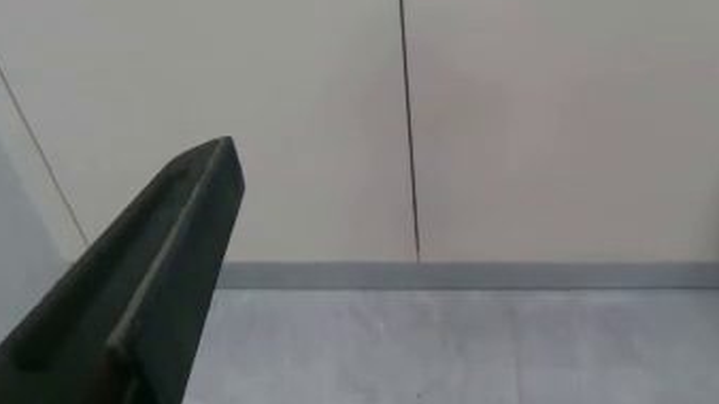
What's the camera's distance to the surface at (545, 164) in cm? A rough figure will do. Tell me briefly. Maybe 74 centimetres.
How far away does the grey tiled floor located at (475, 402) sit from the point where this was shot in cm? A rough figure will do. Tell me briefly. The grey tiled floor located at (475, 402) sits about 86 centimetres away.
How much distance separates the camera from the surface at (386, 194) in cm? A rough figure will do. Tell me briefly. The camera is 80 centimetres from the surface at (386, 194).
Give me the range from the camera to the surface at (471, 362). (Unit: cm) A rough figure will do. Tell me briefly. Maybe 90 centimetres.
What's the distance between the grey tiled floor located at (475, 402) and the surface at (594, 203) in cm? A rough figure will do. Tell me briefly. Somewhere around 29 centimetres.
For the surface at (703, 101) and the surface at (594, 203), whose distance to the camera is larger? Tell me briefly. The surface at (594, 203).
